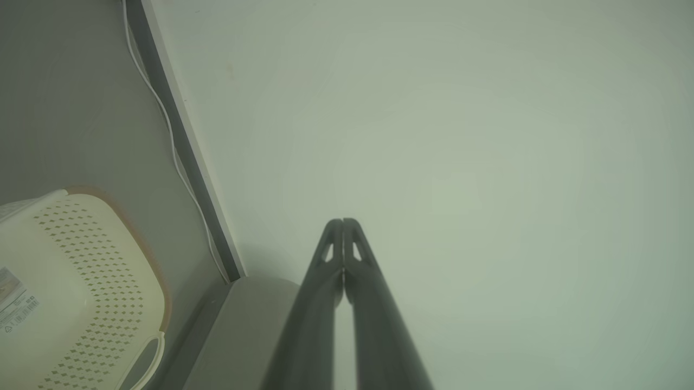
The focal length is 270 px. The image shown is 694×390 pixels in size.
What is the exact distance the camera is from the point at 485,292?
958 mm

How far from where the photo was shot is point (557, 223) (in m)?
0.796

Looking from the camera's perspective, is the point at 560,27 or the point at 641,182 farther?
the point at 641,182

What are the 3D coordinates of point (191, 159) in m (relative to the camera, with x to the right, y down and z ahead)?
(-0.466, -0.138, 0.769)

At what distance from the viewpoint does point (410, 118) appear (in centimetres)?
68.1

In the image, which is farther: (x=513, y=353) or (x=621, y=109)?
(x=513, y=353)

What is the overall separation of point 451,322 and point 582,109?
843mm

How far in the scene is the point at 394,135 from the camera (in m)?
0.706

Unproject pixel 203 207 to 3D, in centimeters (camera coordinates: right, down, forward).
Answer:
(-47.3, 0.3, 84.9)

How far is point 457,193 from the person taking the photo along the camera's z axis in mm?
779

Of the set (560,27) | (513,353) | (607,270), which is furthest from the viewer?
(513,353)

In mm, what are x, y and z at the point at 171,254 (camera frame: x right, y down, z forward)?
(-490, 133, 710)

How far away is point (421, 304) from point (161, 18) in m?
1.176

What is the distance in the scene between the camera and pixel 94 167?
50.4cm

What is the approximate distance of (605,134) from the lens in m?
0.662

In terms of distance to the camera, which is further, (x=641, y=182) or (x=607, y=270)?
(x=607, y=270)

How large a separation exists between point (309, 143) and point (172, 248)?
478 millimetres

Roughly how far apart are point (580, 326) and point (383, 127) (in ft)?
3.600

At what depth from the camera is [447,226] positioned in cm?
83.9

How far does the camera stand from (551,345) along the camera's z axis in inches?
42.39

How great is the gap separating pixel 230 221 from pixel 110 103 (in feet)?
1.497

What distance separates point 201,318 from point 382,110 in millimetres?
765

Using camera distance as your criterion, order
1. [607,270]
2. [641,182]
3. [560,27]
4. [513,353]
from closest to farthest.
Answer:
[560,27] → [641,182] → [607,270] → [513,353]
